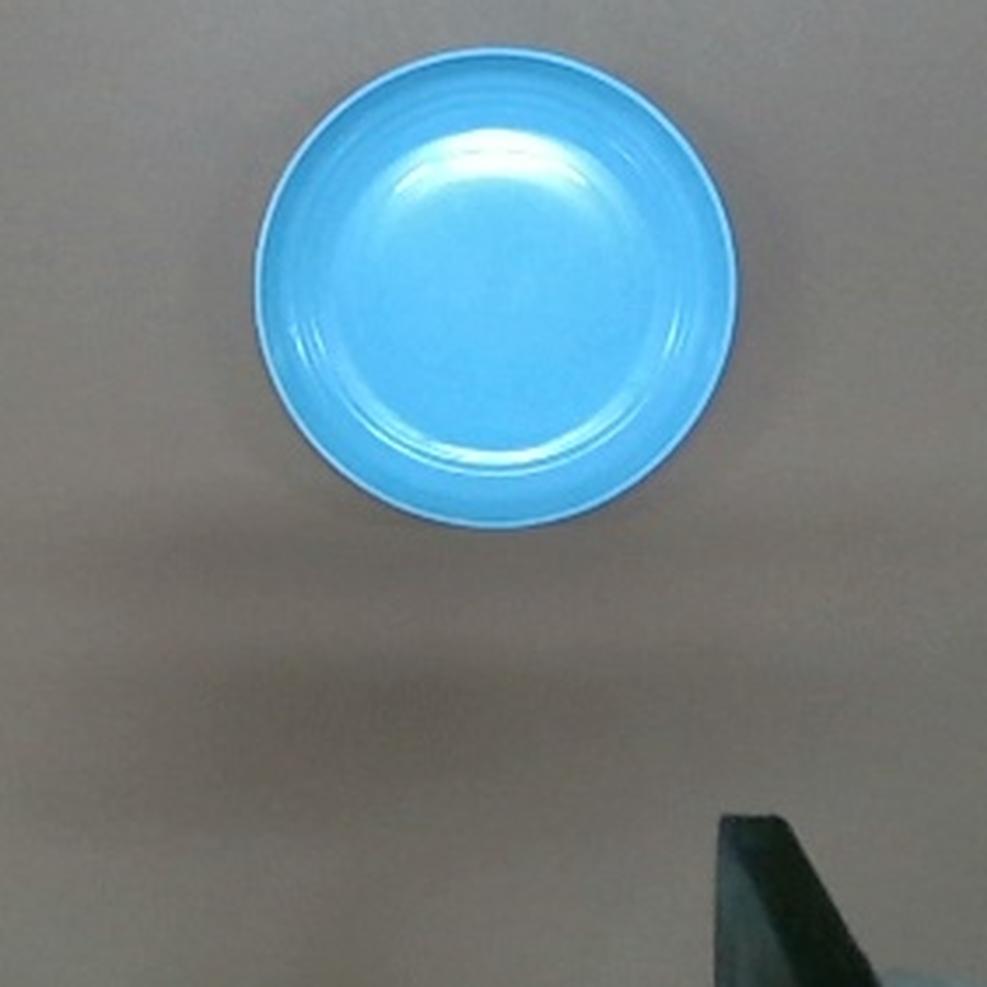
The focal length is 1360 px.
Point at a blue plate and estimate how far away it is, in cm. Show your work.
Pixel: (491, 257)
Edge pixels: (328, 119), (664, 456)
Apparent span = sqrt((664 - 328)^2 + (456 - 119)^2) = 476 px
Physical span ≈ 19.6 cm
Depth = focal length * physical span / apparent span = 1360 * 19.6 / 476 = 56.0 cm
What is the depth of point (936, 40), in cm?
56.3
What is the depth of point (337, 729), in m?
0.604
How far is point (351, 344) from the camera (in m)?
0.577
